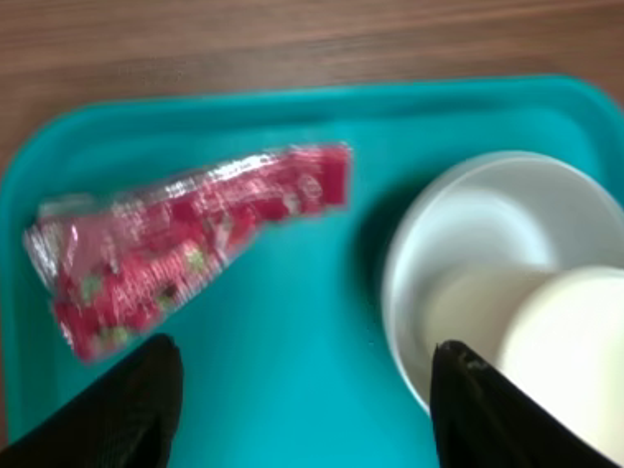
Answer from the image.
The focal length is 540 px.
1. Where would you grab the red wrapper, its left or right side, to pull it out toward the nearest side edge of the image?
left
2. Looking through the wrist camera, on which side of the gripper would you not find the red wrapper: right or left?
right
